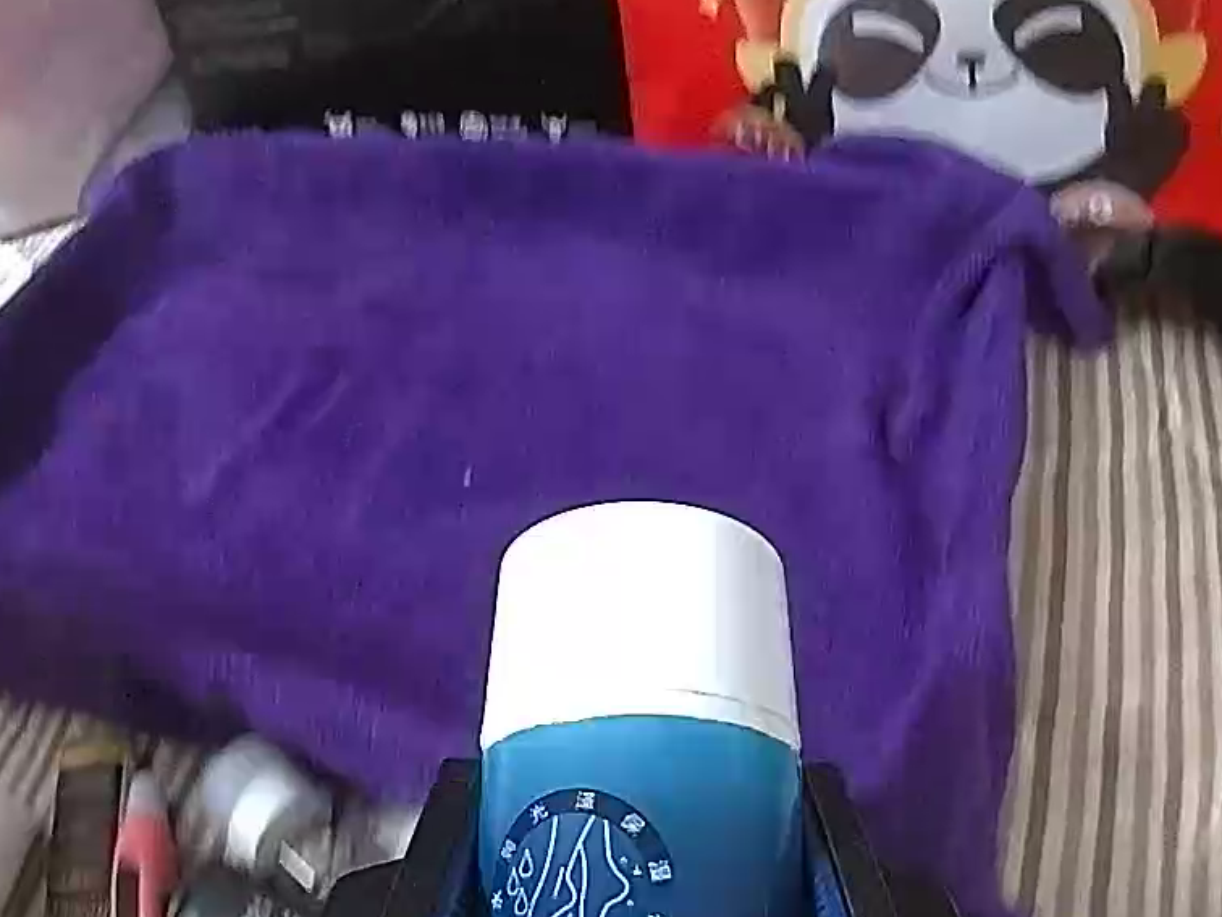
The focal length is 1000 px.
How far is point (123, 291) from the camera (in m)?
0.33
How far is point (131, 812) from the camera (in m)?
0.20
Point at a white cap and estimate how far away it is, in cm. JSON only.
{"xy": [624, 608], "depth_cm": 10.1}
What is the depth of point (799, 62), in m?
0.28
